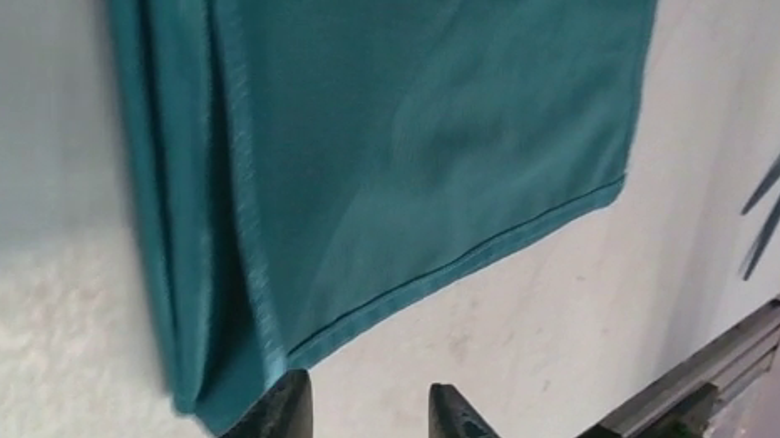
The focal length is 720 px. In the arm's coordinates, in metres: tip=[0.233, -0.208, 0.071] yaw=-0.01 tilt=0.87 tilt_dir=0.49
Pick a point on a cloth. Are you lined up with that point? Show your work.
Cloth: pixel (382, 57)
Spot straight below the gripper: (214, 310)
Gap right in the image ≈ 0.063 m
Gap up in the image ≈ 0.054 m
Image right, in the arm's axes = (cos(yaw), sin(yaw)) = (cos(-0.01), sin(-0.01)) = (1.000, -0.010)
Image up, in the arm's axes = (-sin(yaw), cos(yaw)) = (0.010, 1.000)
Move = gap right × image right + gap up × image up = 0.063 × (1.000, -0.010) + 0.054 × (0.010, 1.000) = (0.064, 0.053) m
New position = tip + move = (0.233, -0.208) + (0.064, 0.053) = (0.297, -0.155) m
Length of the move = √(0.064² + 0.053²) = 0.083 m
Lined up (within 0.02 m)? 0.083 ≥ 0.02, so no
